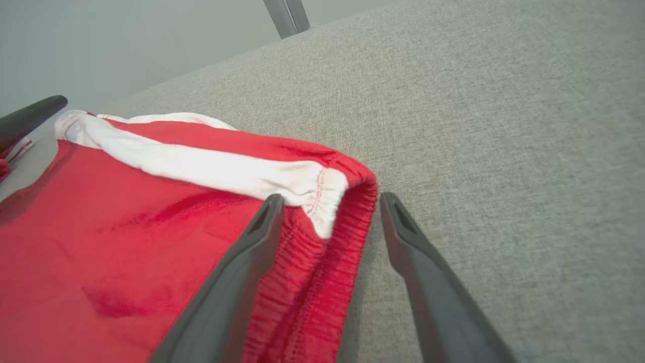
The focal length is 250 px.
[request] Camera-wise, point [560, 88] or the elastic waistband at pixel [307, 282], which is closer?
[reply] the elastic waistband at pixel [307, 282]
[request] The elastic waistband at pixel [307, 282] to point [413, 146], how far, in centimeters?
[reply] 8.2 cm
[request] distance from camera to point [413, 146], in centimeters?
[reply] 12.5 cm
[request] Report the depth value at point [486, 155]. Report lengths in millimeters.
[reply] 112 mm
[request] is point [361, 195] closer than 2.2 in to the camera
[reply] no
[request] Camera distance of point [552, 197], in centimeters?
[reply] 9.5 cm
